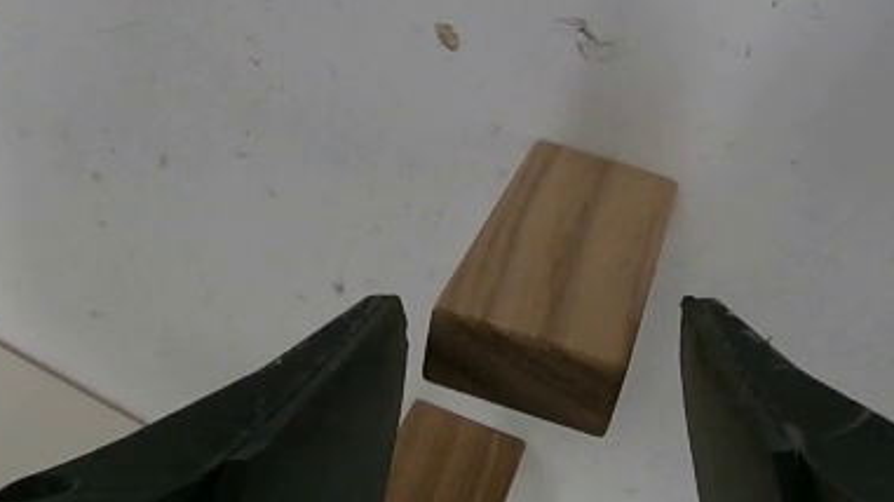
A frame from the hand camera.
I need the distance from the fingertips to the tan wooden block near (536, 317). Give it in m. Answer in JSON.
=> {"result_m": 0.014}
